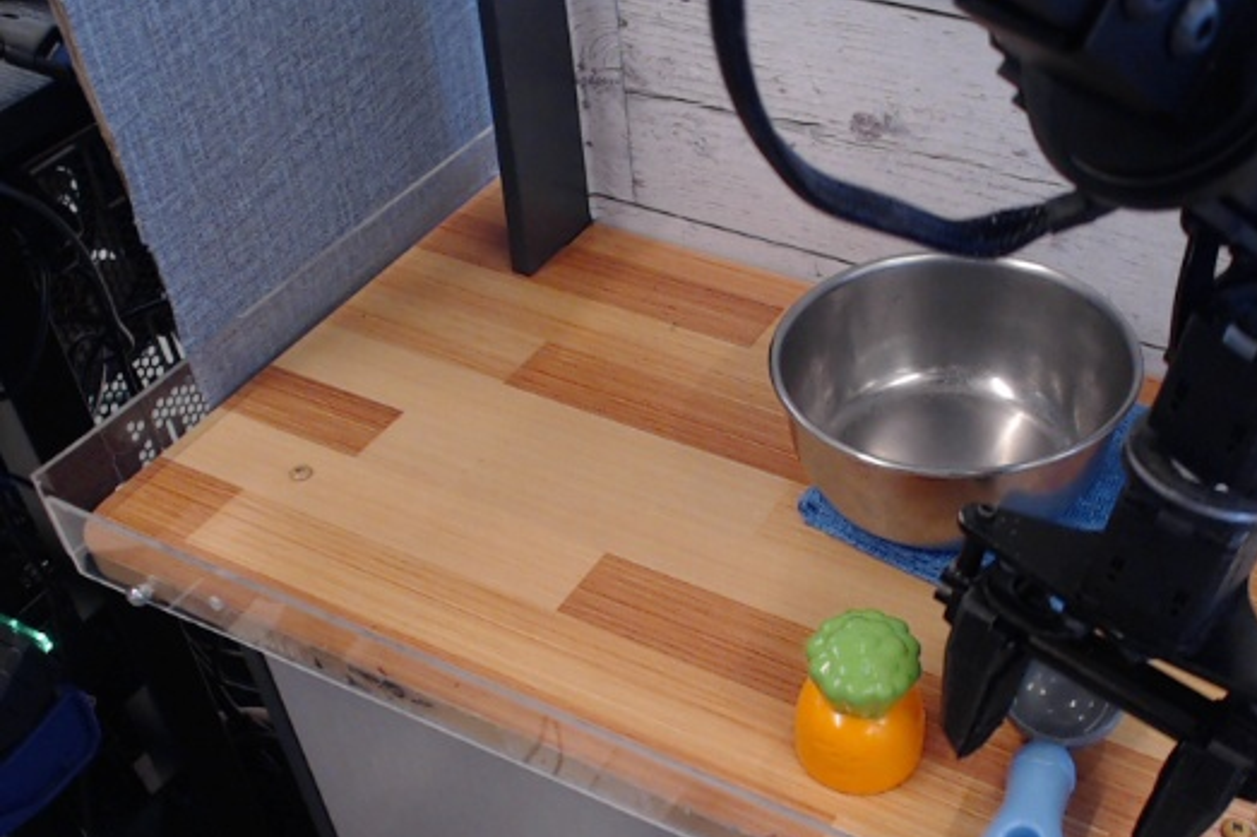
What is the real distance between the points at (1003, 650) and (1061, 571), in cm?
2.6
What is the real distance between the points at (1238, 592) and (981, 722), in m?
0.07
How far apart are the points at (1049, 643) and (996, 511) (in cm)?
3.6
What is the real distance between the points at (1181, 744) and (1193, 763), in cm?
0.6
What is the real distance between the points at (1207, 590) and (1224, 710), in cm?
4.4
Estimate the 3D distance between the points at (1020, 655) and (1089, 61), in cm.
21.9
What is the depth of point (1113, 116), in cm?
22.2
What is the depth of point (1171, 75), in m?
0.20
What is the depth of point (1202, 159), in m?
0.22
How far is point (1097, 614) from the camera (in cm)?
34.7
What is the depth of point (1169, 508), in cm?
31.2
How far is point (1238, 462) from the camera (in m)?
0.30
